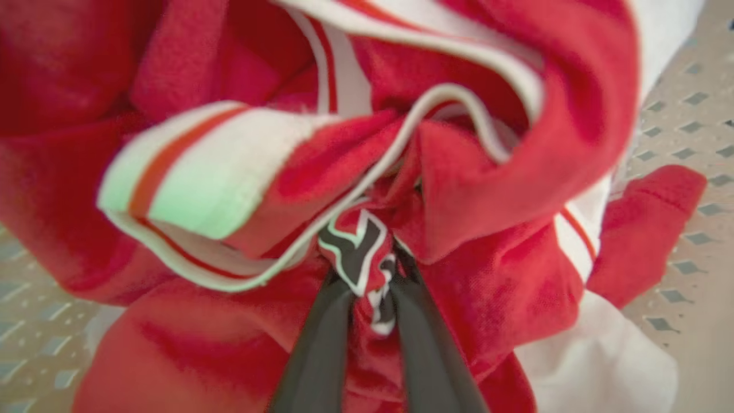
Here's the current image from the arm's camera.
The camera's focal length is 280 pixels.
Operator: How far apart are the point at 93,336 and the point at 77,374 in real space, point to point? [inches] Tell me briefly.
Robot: About 0.6 inches, straight-line.
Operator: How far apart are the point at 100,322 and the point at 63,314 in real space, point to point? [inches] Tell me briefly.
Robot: About 0.5 inches, straight-line.
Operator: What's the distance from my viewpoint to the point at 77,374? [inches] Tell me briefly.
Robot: I'd say 3.9 inches.
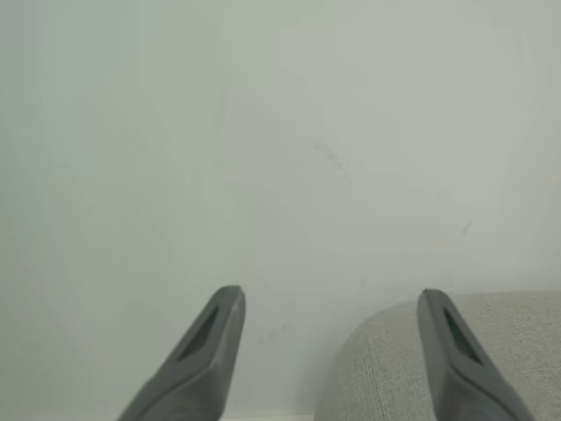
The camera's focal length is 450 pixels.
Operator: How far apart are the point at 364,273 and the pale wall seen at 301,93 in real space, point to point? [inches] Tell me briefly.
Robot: About 8.4 inches, straight-line.
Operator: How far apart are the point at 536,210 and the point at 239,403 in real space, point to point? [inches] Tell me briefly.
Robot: About 17.8 inches, straight-line.
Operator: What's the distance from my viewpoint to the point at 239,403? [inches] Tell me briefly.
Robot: I'd say 22.9 inches.
